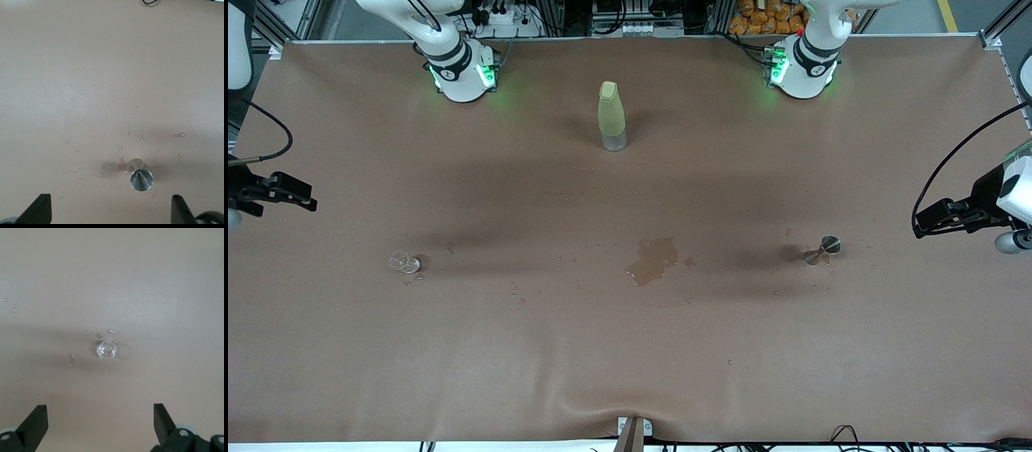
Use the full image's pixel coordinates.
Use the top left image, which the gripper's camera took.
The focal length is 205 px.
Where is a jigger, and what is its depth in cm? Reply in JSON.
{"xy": [142, 180], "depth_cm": 43.0}
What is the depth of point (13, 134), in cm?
52.6
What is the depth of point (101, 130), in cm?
53.1
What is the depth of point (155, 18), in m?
0.516
